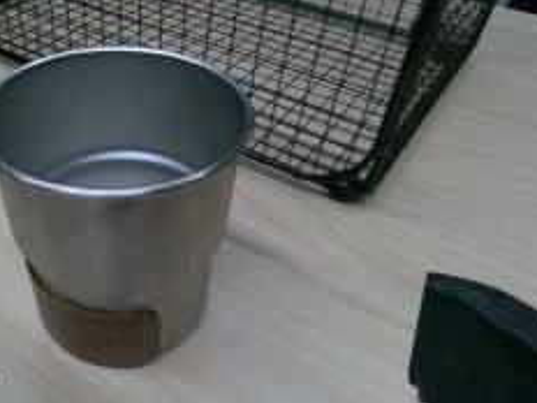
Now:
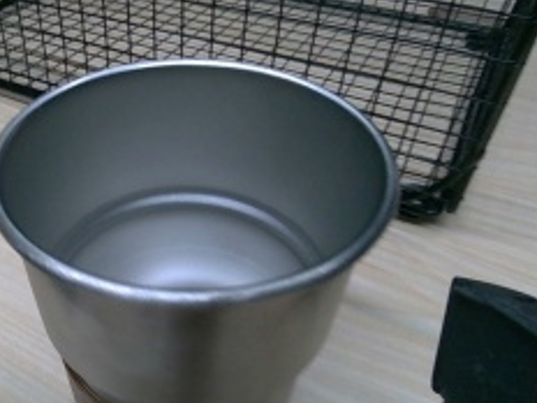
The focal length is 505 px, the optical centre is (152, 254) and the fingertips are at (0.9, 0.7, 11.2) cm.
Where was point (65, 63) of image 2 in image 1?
[69, 45]
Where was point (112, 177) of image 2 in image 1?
[77, 133]
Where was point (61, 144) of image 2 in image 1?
[35, 103]
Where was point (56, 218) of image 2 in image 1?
[31, 158]
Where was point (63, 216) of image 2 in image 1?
[37, 157]
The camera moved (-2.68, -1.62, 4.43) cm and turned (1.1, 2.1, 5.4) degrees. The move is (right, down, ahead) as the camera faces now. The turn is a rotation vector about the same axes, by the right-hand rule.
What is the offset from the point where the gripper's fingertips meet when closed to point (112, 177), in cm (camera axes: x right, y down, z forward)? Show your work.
Match in image 1: (77, 133)
Lens distortion: small
Without the rotation = (77, 133) rotated by (-1.1, -2.1, -5.4) degrees = (48, 151)
Disparity in x = 48 - 112 = -64 px
Pixels from centre = 48 - 152 = -104 px
Depth = (focal length * move right - pixels from centre * move ahead) / disparity = (505 * (-2.68) - (-104) * 4.43) / (-64) = (-1353.4 - (-460.72)) / (-64) = -892.68 / (-64) = 13.9 cm
Right of the camera = (x - centre x) * depth / focal length = (112 - 152) * 13.9 / 505 = -1.1 cm
Down from the camera = (y - centre y) * depth / focal length = (177 - 254) * 13.9 / 505 = -2.1 cm
From the fingertips = (right, down, depth) - fingertips = (-1.1, -2.1, 13.9) - (0.9, 0.7, 11.2) = (-2.0, -2.8, 2.7) cm
If I closed now, would that point be between the fingertips? no
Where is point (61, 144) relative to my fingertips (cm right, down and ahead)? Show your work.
Match in image 1: (35, 103)
Lens distortion: small
Without the rotation = (35, 103) rotated by (-1.1, -2.1, -5.4) degrees = (3, 125)
Disparity in x = 3 - 61 = -58 px
Pixels from centre = 3 - 152 = -149 px
Depth = (focal length * move right - pixels from centre * move ahead) / disparity = (505 * (-2.68) - (-149) * 4.43) / (-58) = (-1353.4 - (-660.07)) / (-58) = -693.33 / (-58) = 12.0 cm
Right of the camera = (x - centre x) * depth / focal length = (61 - 152) * 12.0 / 505 = -2.2 cm
Down from the camera = (y - centre y) * depth / focal length = (144 - 254) * 12.0 / 505 = -2.6 cm
From the fingertips = (right, down, depth) - fingertips = (-2.2, -2.6, 12.0) - (0.9, 0.7, 11.2) = (-3.1, -3.3, 0.8) cm
If I closed now, would that point be between the fingertips? no
